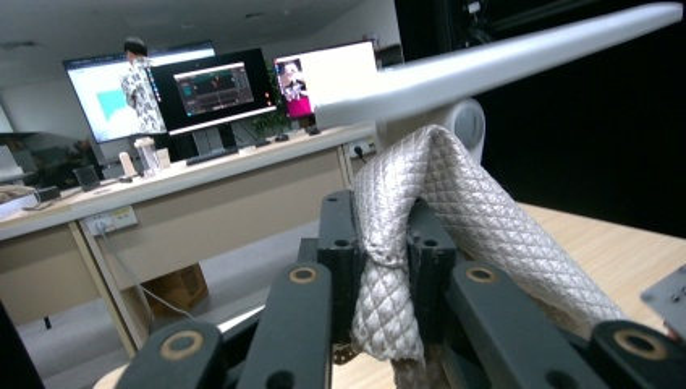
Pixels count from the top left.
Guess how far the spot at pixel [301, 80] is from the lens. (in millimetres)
2066 millimetres
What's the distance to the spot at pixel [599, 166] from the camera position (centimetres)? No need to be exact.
124 centimetres
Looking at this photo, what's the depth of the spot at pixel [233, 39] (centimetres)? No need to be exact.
556 centimetres
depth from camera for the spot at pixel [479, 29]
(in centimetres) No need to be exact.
139 centimetres
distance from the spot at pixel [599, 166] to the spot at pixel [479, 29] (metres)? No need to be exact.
0.68 metres
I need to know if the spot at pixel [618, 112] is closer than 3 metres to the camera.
yes
